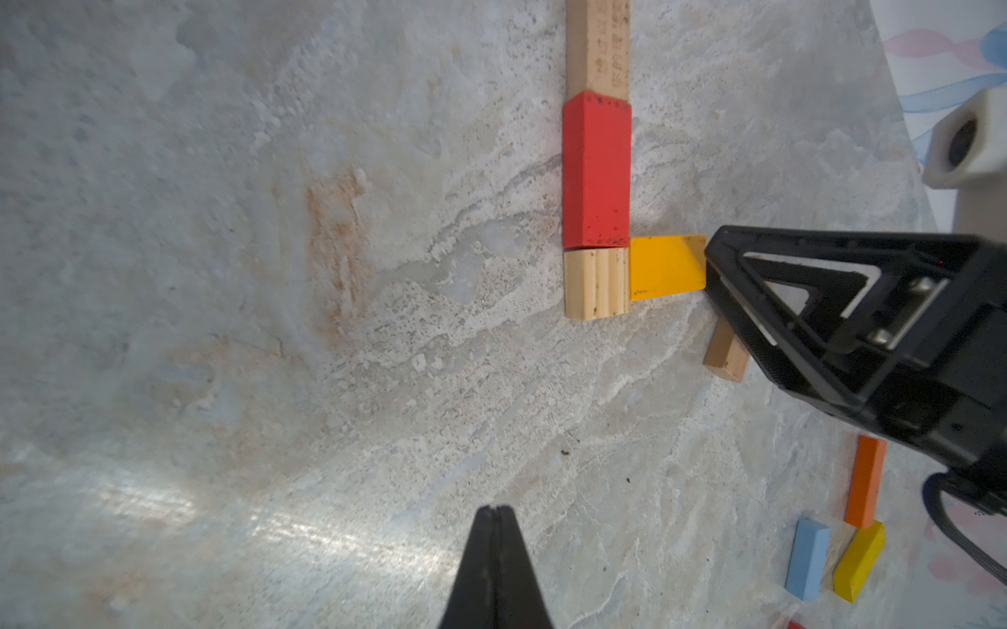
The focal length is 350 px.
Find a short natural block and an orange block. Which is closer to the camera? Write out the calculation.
Short natural block: at (595, 283), depth ≈ 16.0 cm
Orange block: at (867, 481), depth ≈ 36.9 cm
Comparison: 16.0 < 36.9
Answer: short natural block
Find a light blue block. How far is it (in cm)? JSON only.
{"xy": [807, 556], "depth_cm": 31.3}
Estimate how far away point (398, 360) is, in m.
0.14
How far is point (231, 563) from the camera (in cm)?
11.5
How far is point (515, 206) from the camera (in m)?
0.15
